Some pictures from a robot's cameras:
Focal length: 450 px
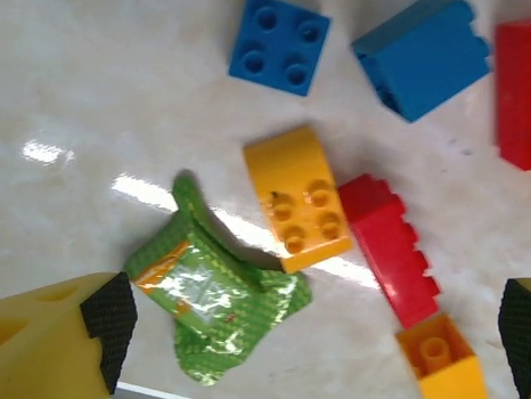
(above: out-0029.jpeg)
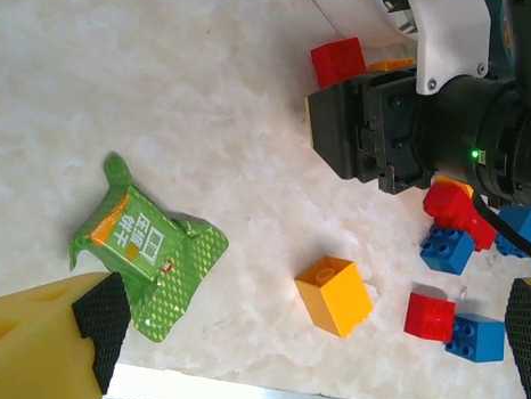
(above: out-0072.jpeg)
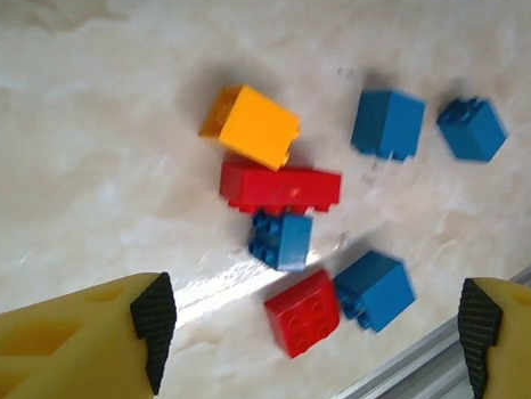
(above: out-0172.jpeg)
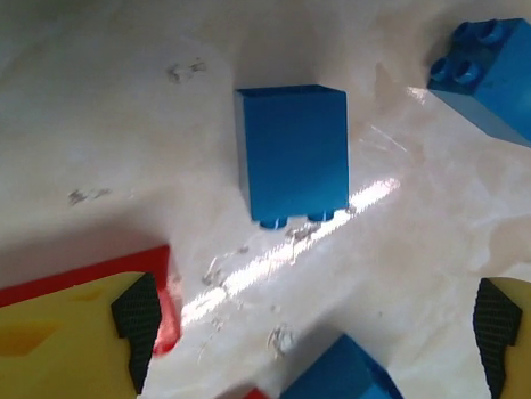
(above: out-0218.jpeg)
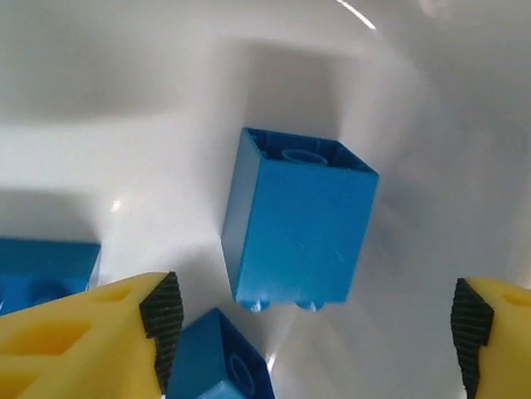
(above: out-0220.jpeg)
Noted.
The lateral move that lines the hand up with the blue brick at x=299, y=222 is 0.5cm to the left.
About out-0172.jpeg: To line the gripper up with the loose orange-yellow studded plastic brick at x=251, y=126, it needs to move 3.4cm to the left.
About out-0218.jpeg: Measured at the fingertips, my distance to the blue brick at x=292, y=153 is 5.2cm.
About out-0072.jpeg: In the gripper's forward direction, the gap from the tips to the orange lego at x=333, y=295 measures 14.4cm.
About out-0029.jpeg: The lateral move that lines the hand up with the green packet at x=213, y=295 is 4.4cm to the left.
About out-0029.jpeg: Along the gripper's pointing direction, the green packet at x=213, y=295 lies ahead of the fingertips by 7.0cm.
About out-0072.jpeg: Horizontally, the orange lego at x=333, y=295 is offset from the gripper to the right.
